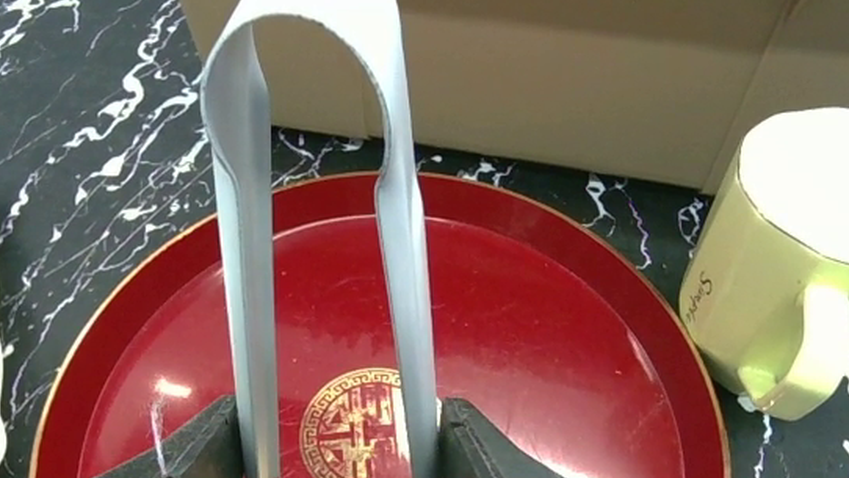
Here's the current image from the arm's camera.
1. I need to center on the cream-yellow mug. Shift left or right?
right
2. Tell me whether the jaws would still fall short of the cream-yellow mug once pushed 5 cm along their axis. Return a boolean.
true
